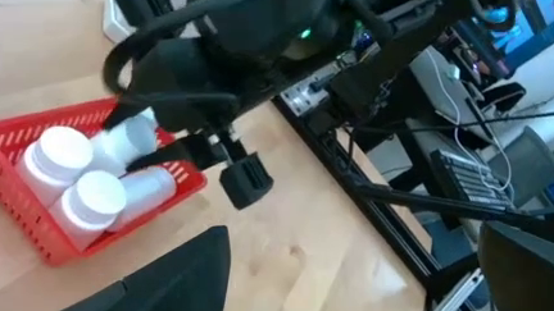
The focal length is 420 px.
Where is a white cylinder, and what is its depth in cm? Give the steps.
Position in the image: (58, 155)
Opposite edges: (29, 186), (81, 134)
Apparent span = √((81 - 29)² + (186 - 134)²) = 74 px
True span ≈ 5.0 cm
Distance = focal length × true span / apparent span = 420 × 5.0 / 74 = 28.4 cm
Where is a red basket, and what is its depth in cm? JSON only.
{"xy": [7, 135], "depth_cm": 29.1}
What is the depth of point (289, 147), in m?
0.68
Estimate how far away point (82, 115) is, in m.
0.34
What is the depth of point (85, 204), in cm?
28.8
